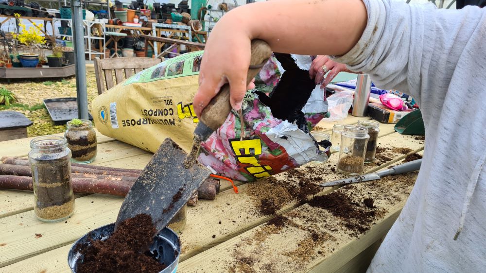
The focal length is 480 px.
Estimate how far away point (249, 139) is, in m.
0.89
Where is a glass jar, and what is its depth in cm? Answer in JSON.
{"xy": [52, 178], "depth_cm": 74.8}
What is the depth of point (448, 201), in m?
0.64
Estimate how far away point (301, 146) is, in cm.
87.2
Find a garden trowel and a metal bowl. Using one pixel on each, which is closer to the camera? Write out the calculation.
Garden trowel: pixel (170, 158), depth ~ 69.4 cm
Metal bowl: pixel (157, 249), depth ~ 62.5 cm
Comparison: 62.5 < 69.4
Closer to the camera: metal bowl
